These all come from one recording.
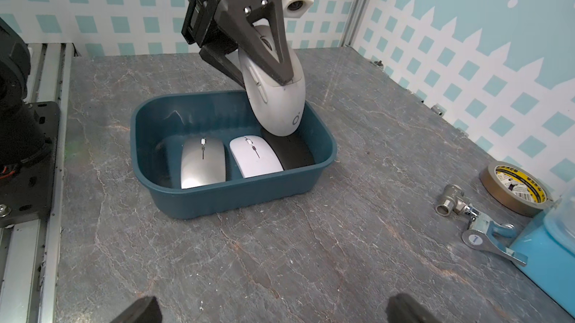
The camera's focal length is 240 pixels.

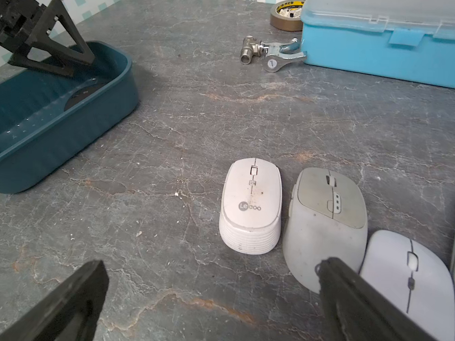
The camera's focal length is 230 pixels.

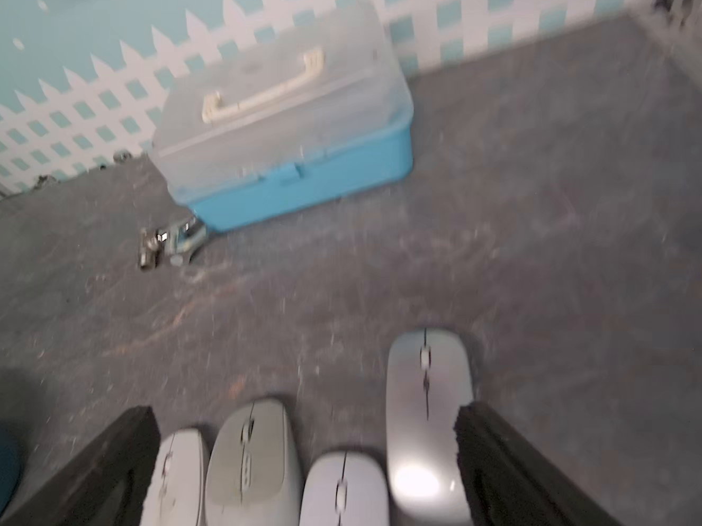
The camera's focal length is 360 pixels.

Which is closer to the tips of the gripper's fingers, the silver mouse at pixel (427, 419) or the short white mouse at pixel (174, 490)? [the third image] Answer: silver mouse
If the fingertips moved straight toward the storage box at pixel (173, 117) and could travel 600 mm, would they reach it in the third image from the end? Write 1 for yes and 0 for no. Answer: 1
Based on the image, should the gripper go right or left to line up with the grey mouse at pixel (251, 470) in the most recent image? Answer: left
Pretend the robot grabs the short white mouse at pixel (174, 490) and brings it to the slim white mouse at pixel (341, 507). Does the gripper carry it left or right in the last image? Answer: right
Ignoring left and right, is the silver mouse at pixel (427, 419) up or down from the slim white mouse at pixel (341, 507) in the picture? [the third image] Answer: up
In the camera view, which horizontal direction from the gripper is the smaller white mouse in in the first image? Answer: left
